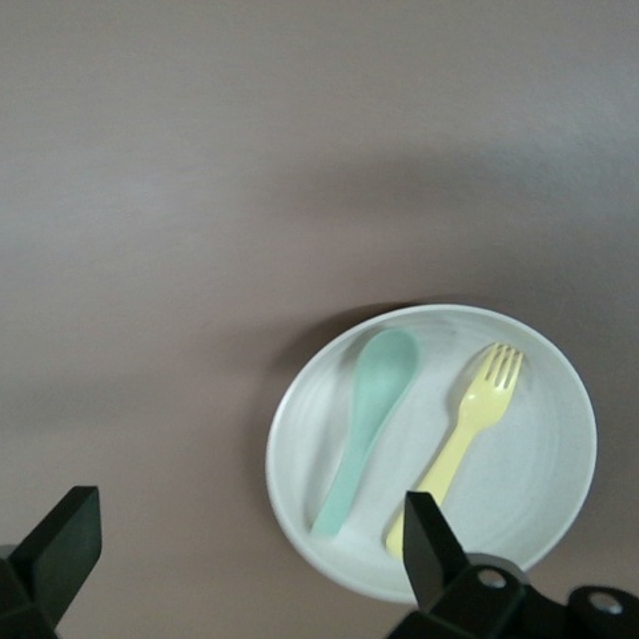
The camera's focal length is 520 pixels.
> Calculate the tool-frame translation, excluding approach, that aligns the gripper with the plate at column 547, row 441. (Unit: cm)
18.1 centimetres to the right and 2.8 centimetres down
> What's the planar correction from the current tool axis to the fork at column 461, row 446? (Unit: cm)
12.3 centimetres to the right and 3.0 centimetres down
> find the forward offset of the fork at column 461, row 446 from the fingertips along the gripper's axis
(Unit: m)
0.164 metres
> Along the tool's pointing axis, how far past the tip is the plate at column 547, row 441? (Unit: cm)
16.8 centimetres
